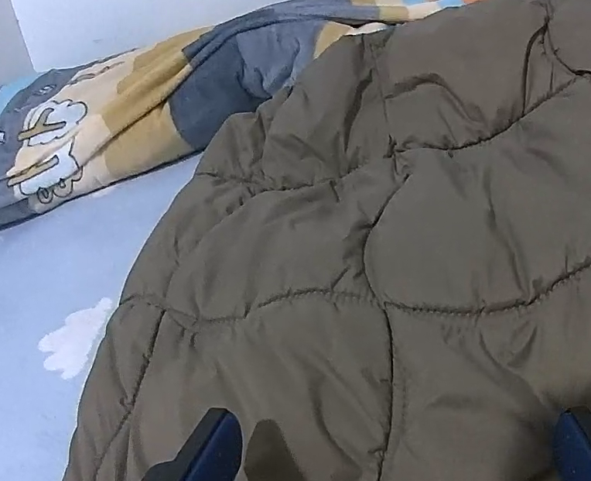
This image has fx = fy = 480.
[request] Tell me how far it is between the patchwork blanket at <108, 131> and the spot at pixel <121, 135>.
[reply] 19 mm
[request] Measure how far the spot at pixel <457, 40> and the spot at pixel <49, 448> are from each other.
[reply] 327 mm
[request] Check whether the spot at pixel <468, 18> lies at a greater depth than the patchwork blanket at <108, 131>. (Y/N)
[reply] N
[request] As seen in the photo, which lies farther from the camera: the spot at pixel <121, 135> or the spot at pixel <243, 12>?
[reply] the spot at pixel <243, 12>
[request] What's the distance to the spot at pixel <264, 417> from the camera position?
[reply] 130 mm
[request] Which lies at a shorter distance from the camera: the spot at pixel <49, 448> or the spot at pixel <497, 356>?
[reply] the spot at pixel <497, 356>
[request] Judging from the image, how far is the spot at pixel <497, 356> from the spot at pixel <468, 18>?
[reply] 178 mm
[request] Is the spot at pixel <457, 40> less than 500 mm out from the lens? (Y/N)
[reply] Y
